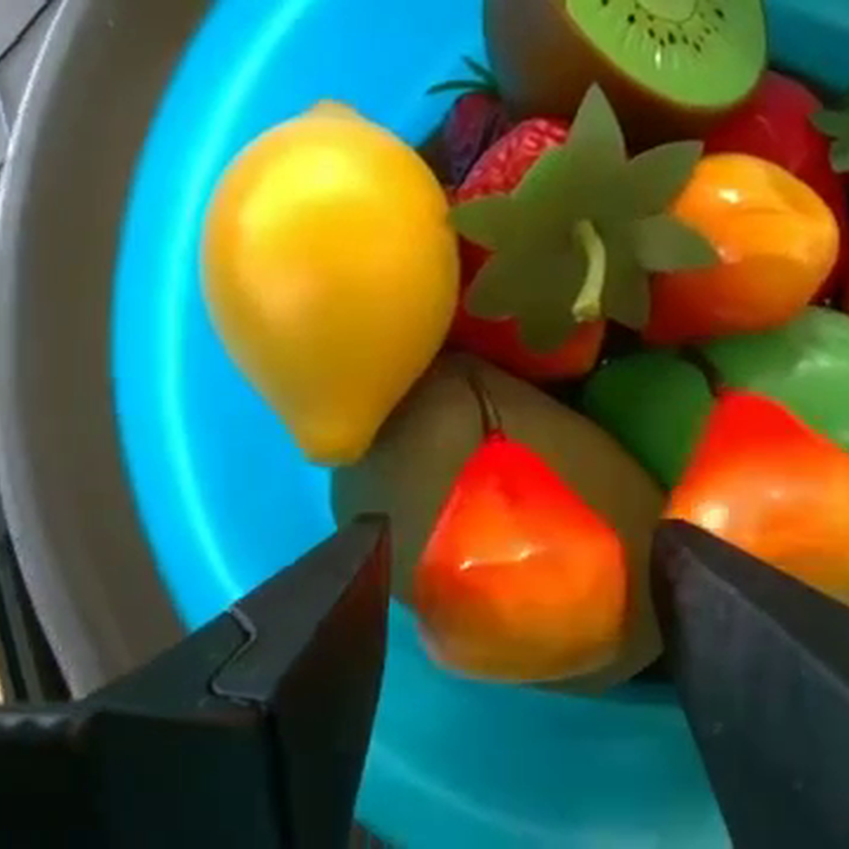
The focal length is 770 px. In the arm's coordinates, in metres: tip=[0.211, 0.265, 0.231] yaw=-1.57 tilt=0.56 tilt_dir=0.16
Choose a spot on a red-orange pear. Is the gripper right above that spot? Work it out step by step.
Red-orange pear: pixel (512, 562)
Going straight down, the gripper lands at: (521, 563)
Gap right in the image: about -0.001 m
Gap up in the image: about -0.001 m
Image right, in the arm's axes = (cos(yaw), sin(yaw)) = (cos(-1.57), sin(-1.57)) = (0.001, -1.000)
Image up, in the arm's axes = (-sin(yaw), cos(yaw)) = (1.000, 0.001)
Move = gap right * image right + gap up * image up = -0.001 * (0.001, -1.000) + (-0.001) * (1.000, 0.001) = (-0.001, 0.001) m
Target = tip + move = (0.211, 0.265) + (-0.001, 0.001) = (0.210, 0.266) m
Distance to move = sqrt((-0.001)^2 + 0.001^2) = 0.001 m
Lined up (within 0.02 m)? 0.001 < 0.02, so yes
